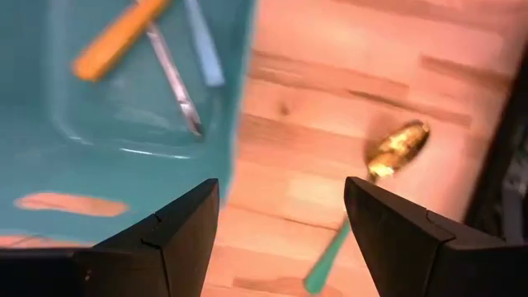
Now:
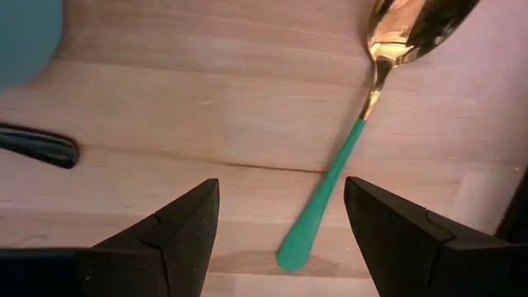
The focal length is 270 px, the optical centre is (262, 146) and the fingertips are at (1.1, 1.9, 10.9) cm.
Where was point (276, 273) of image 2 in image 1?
[303, 294]
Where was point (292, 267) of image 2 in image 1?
[313, 291]
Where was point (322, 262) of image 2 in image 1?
[333, 290]
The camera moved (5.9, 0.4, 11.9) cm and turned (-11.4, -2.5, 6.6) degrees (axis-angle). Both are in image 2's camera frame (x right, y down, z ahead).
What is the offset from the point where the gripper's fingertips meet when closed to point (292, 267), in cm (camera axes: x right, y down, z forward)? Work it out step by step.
Same point in image 1: (313, 291)
Lens distortion: small
Corrected for the turn = (313, 291) rotated by (11.4, 2.5, -6.6) degrees = (333, 222)
Shift in y = 222 − 267 = -45 px
Pixels from centre = 222 − 146 = 76 px
Depth = (focal length × move down − pixels from centre × move ahead) / shift = (270 × 0.4 − 76 × 11.9) / (-45) = (108 − 904.4) / (-45) = -796.4 / (-45) = 17.7 cm
Right of the camera = (x − centre x) × depth / focal length = (292 − 262) × 17.7 / 270 = 2.0 cm
Down from the camera = (y − centre y) × depth / focal length = (267 − 146) × 17.7 / 270 = 7.9 cm
Offset = (right, down, depth) − fingertips = (2.0, 7.9, 17.7) − (1.1, 1.9, 10.9) = (0.9, 6.0, 6.8) cm
Between the fingers? no
